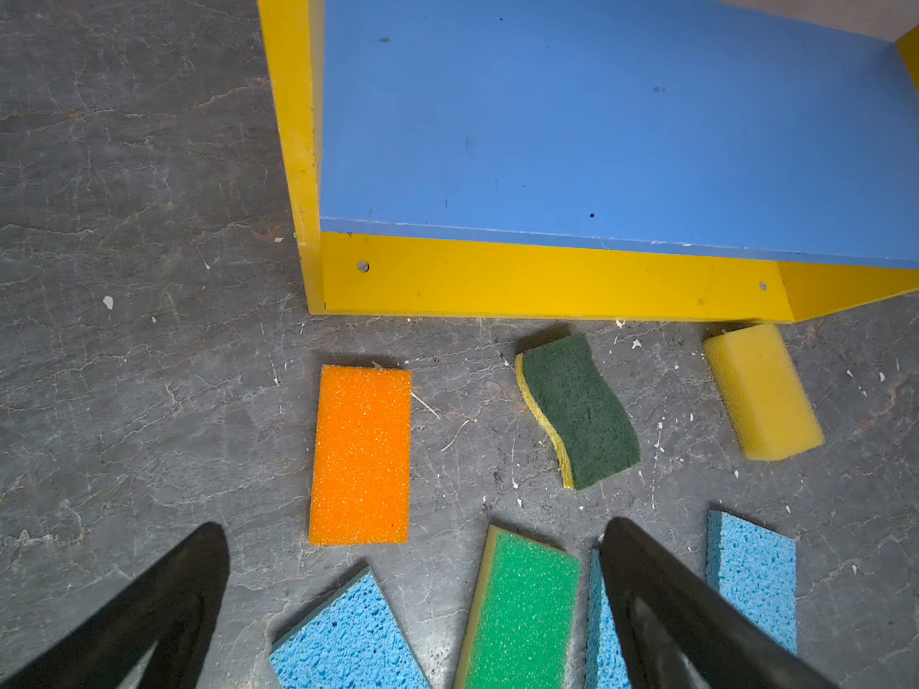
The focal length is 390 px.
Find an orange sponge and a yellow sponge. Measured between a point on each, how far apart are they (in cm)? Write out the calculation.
Orange sponge: at (361, 453), depth: about 27.7 cm
Yellow sponge: at (767, 403), depth: about 35.3 cm
Difference across the image: about 36.2 cm
Depth difference = 35.3 - 27.7 = 7.6 cm
Straight-line distance = sqrt(difference across the image^2 + depth difference^2) = sqrt(36.2^2 + 7.6^2) = 37.0 cm
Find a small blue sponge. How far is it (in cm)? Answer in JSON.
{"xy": [346, 647], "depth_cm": 25.2}
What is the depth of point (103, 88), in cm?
33.0
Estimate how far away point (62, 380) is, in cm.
27.0
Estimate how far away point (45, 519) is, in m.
0.249
